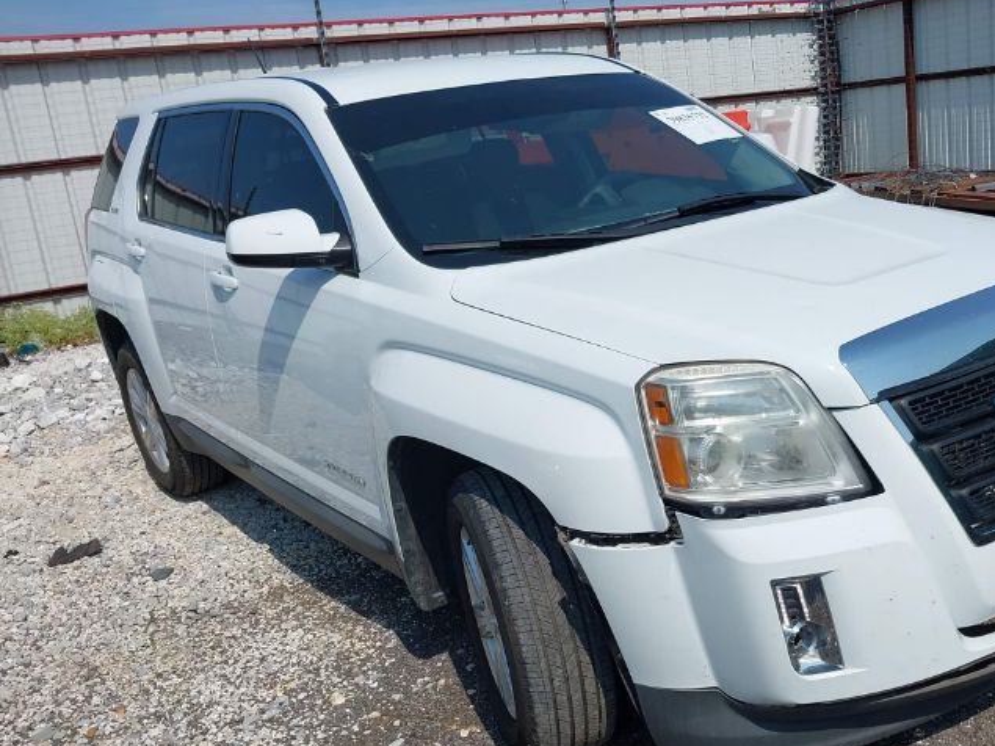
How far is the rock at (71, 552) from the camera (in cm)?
540.2
